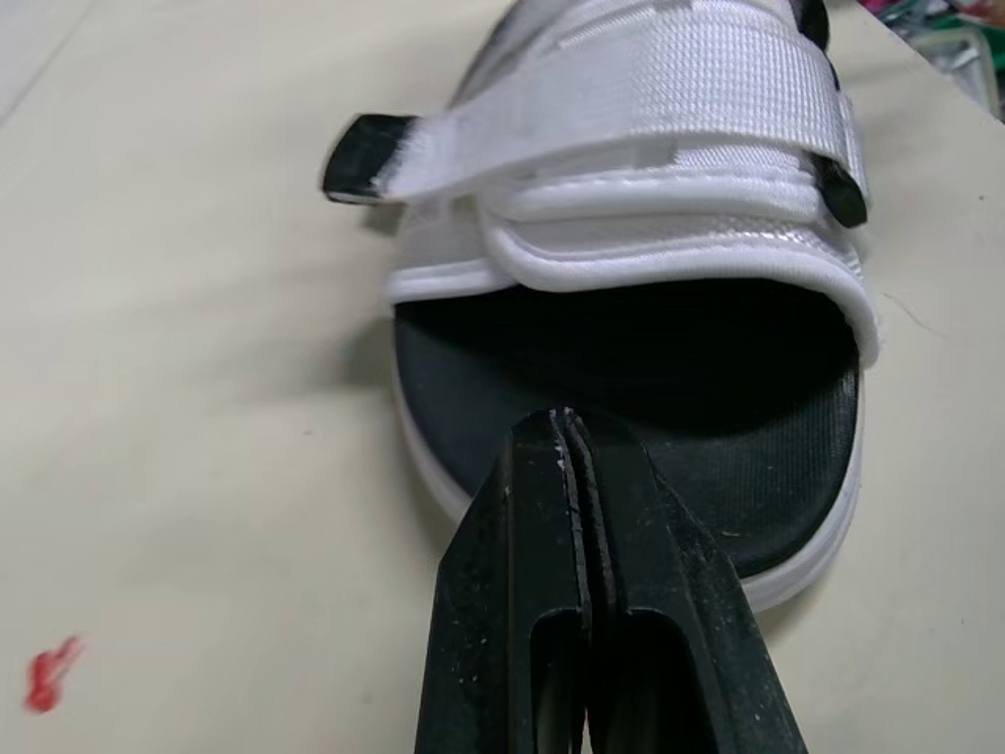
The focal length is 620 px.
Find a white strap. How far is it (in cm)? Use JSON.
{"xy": [679, 74], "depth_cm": 9.5}
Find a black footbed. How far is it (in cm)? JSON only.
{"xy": [773, 396], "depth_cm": 10.5}
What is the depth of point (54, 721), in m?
0.099
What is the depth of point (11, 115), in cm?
26.0
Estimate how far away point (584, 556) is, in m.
0.064
